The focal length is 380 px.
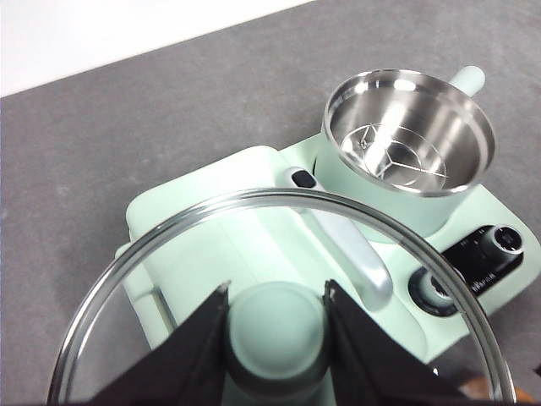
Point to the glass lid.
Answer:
(211,253)

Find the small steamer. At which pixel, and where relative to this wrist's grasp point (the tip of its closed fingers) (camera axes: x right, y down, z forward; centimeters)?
(408,136), offset (13.7, -10.0, 28.1)

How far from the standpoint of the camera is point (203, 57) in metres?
0.61

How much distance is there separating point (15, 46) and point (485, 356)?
60.9 centimetres

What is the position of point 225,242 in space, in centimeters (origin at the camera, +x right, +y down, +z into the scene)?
(-4.6, 3.5, 33.9)

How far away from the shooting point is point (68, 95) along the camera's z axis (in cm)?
55.1

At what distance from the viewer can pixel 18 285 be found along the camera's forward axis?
1.294ft

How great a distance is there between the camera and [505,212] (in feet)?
1.34

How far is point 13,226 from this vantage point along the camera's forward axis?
43.2cm

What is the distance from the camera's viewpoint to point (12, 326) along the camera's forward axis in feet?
1.22

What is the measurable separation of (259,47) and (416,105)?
0.32 m

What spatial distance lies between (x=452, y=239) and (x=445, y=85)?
15.4 cm

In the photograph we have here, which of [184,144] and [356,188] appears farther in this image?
[184,144]

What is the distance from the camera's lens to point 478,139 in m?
0.37

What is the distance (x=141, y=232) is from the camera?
34.1cm

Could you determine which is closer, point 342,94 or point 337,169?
point 337,169

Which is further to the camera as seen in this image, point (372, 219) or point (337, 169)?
point (337, 169)

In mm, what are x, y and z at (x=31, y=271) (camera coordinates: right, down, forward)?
(-257, 71, 404)

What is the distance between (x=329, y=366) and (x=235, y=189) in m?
0.28
